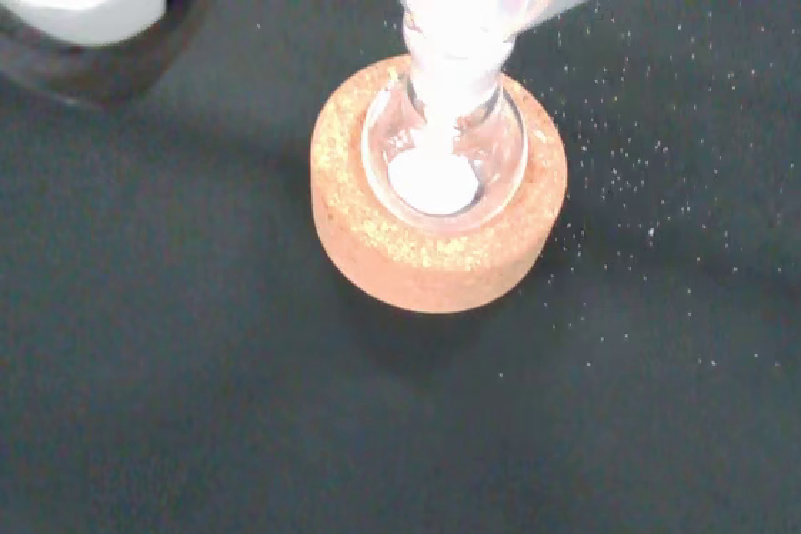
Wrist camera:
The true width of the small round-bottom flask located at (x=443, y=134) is 5 cm.
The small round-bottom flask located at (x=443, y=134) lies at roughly 24 cm from the camera.
